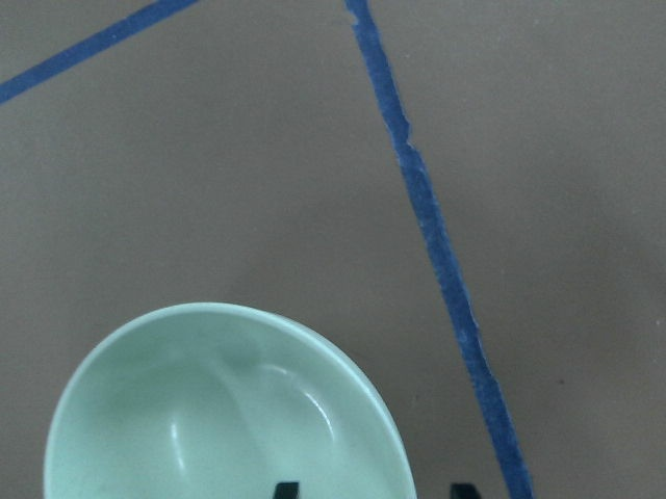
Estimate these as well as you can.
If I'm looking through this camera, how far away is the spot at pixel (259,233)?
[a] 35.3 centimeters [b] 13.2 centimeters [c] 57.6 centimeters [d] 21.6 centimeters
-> [d] 21.6 centimeters
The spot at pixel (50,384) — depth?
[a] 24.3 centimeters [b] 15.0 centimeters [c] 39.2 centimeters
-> [a] 24.3 centimeters
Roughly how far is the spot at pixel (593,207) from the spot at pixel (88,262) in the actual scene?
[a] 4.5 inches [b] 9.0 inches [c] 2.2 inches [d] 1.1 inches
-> [b] 9.0 inches
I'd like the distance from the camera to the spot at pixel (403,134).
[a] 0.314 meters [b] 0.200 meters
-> [b] 0.200 meters
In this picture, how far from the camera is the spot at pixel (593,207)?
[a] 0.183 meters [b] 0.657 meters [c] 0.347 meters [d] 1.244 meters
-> [a] 0.183 meters
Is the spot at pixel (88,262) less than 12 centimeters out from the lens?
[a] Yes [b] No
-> [b] No
